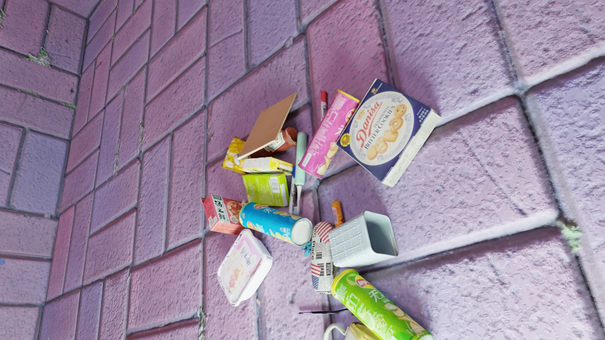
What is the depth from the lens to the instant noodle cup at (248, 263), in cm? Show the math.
Opposite edges: (261, 242), (225, 296)
Real size across the line of sight: about 17.4 cm
Size in pixels = sqrt((261 - 225)^2 + (296 - 242)^2) = 65 px
Focal length: about 430 px
Depth = focal length * real size / size in pixels = 430 * 17.4 / 65 = 115.1 cm
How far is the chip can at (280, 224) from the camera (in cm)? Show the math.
Opposite edges: (239, 213), (311, 235)
Real size across the line of sight: about 19.1 cm
Size in pixels = sqrt((311 - 239)^2 + (235 - 213)^2) = 75 px
Depth = focal length * real size / size in pixels = 430 * 19.1 / 75 = 109.5 cm
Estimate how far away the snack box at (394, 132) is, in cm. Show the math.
Opposite edges: (410, 96), (364, 168)
Real size across the line of sight: about 18.7 cm
Size in pixels = sqrt((410 - 364)^2 + (168 - 96)^2) = 85 px
Depth = focal length * real size / size in pixels = 430 * 18.7 / 85 = 94.6 cm
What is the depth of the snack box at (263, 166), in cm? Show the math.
Opposite edges: (239, 163), (292, 167)
Real size across the line of sight: about 14.5 cm
Size in pixels = sqrt((292 - 239)^2 + (167 - 163)^2) = 53 px
Depth = focal length * real size / size in pixels = 430 * 14.5 / 53 = 117.6 cm
